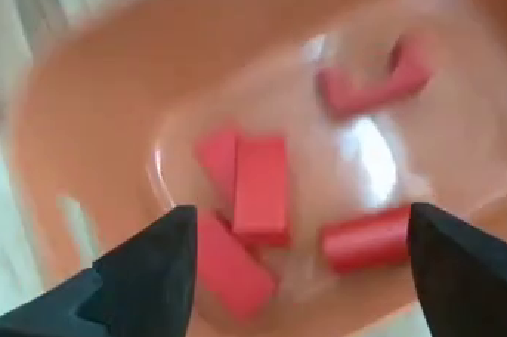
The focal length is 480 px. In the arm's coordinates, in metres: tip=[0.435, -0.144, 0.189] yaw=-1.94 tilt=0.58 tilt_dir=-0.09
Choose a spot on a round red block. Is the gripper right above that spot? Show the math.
Round red block: at (361, 241)
Where the gripper would land: (320, 236)
Error right in the image ≈ 0.021 m
Error up in the image ≈ -0.002 m
Image right, in the arm's axes = (cos(yaw), sin(yaw)) = (cos(-1.94), sin(-1.94)) = (-0.361, -0.933)
Image up, in the arm's axes = (-sin(yaw), cos(yaw)) = (0.933, -0.361)
Move = error right · image right + error up · image up = 0.021 · (-0.361, -0.933) + (-0.002) · (0.933, -0.361) = (-0.009, -0.019) m
Target = tip + move = (0.435, -0.144) + (-0.009, -0.019) = (0.426, -0.163) m
Distance to move = √((-0.009)² + (-0.019)²) = 0.021 m
Lined up (within 0.02 m)? 0.021 ≥ 0.02, so no
